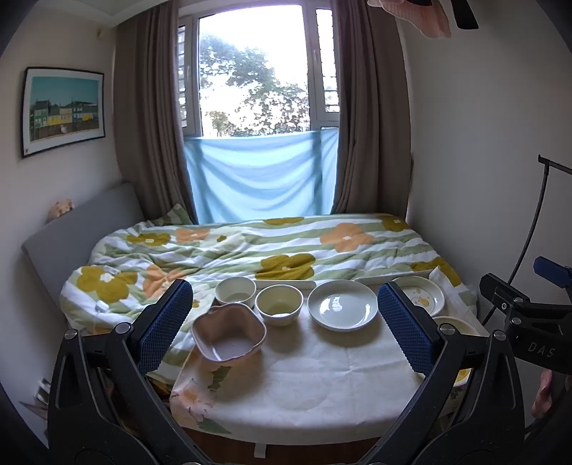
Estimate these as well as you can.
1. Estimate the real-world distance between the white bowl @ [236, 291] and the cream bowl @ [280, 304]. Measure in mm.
~131 millimeters
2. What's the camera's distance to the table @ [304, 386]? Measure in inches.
~12.9 inches
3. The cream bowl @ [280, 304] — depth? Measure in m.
~0.518 meters
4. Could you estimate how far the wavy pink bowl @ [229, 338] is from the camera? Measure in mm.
~447 millimeters
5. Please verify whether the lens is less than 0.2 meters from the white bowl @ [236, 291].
no
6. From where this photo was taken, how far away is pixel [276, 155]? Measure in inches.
~62.5 inches
